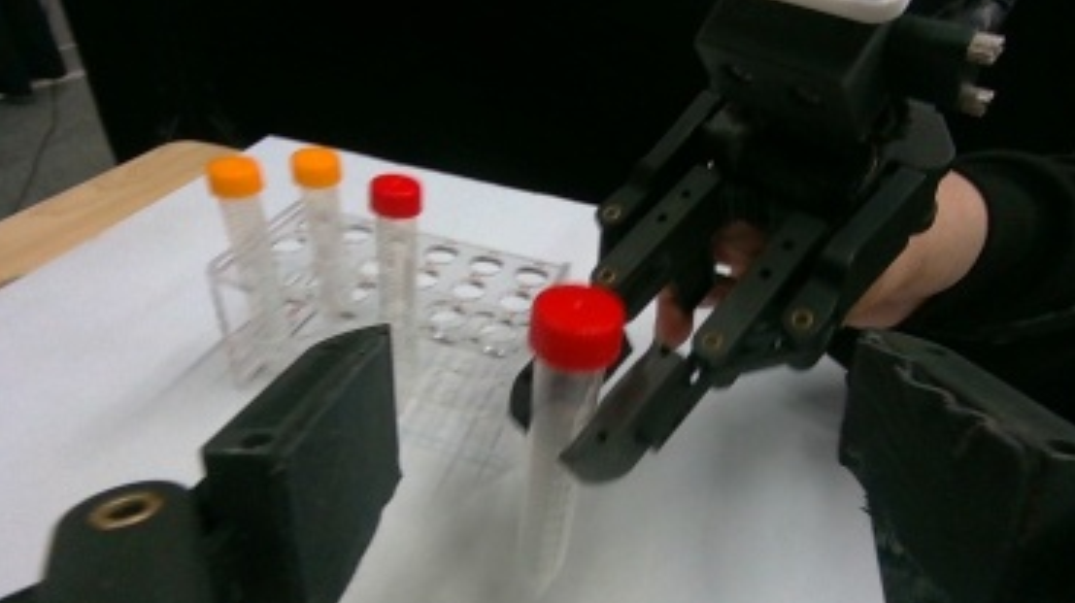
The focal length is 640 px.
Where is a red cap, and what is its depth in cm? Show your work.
Pixel: (578, 321)
Edges: (530, 321), (622, 334)
Span in the image = sqrt((622 - 530)^2 + (334 - 321)^2) = 93 px
Real span ≈ 2.1 cm
Distance from the camera = focal length * real span / span in the image = 640 * 2.1 / 93 = 14.5 cm
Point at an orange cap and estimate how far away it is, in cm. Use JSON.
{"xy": [234, 173], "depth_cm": 26.1}
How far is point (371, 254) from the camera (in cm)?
31.7
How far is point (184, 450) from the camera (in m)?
0.295
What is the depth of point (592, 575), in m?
0.269
